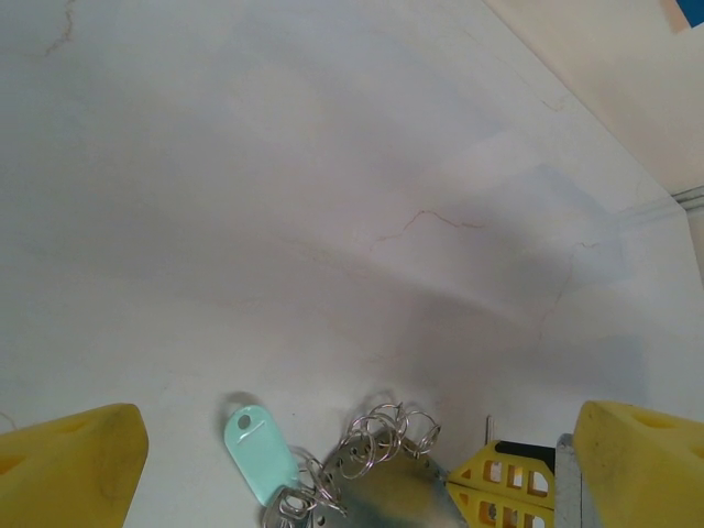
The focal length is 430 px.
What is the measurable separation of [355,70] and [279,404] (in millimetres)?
223

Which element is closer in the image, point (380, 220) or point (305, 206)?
point (305, 206)

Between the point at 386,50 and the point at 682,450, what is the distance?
1.056ft

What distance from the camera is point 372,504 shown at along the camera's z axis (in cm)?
21.8

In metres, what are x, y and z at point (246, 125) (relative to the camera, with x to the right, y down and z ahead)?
(-0.056, -0.073, 0.229)

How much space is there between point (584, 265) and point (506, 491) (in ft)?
1.04

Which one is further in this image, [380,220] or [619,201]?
[619,201]

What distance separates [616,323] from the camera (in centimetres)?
46.8

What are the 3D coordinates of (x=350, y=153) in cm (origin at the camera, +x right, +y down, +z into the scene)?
(-0.1, -6.9, 27.3)

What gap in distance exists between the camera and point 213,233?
202 millimetres

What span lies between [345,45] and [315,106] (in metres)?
0.07

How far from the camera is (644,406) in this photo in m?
0.46

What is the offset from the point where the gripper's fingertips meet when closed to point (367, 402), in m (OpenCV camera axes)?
(0.007, 0.040, 0.140)

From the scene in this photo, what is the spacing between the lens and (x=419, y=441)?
248 mm

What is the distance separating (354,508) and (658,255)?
0.62 metres

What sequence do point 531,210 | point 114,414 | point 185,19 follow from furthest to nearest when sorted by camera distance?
point 531,210
point 185,19
point 114,414

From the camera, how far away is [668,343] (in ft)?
1.82

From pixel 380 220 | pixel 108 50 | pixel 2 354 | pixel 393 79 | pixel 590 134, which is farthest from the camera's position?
pixel 590 134

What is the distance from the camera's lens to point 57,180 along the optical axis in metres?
0.17

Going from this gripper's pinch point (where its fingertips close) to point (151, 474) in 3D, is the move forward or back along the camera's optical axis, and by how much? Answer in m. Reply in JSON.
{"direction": "forward", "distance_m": 0.068}

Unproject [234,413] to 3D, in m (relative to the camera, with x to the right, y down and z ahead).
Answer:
(-0.051, 0.065, 0.186)

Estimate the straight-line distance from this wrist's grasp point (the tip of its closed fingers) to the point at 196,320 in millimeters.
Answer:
116

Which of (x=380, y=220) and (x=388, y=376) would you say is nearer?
(x=388, y=376)

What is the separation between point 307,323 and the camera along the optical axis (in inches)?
8.72

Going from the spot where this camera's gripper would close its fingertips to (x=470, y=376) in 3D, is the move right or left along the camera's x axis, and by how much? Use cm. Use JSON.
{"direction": "right", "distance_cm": 7.8}

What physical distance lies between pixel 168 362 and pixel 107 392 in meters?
0.02

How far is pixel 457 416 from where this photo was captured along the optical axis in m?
0.27
